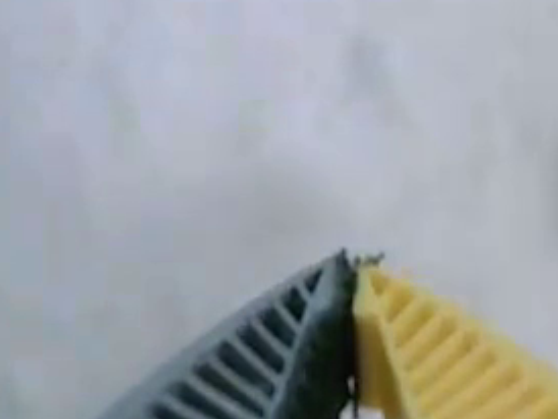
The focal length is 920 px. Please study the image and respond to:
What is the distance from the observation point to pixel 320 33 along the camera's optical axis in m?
0.173

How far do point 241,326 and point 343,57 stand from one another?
7.1cm

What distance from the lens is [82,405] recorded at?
0.165 m

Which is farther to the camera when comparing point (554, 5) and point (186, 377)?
point (554, 5)

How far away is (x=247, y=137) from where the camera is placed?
17.1 centimetres

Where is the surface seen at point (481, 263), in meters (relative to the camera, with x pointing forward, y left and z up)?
(0.160, -0.035, -0.010)

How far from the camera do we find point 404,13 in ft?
0.564

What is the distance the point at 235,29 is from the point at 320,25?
0.016m

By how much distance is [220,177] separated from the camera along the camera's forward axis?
0.558ft

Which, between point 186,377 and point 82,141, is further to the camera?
point 82,141

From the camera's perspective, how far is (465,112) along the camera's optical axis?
166 mm

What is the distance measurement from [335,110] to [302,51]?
0.013m

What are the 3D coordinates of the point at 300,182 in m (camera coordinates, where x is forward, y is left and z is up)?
(0.168, -0.004, 0.005)

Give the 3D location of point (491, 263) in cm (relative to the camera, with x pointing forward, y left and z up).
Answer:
(16.0, -3.7, -1.0)

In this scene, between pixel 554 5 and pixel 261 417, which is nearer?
pixel 261 417

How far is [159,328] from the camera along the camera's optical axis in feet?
0.544

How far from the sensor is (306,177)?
6.61 inches

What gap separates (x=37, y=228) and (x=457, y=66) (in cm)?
8.1

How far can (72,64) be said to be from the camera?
0.179 m

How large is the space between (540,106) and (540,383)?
76mm

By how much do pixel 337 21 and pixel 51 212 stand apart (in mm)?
62
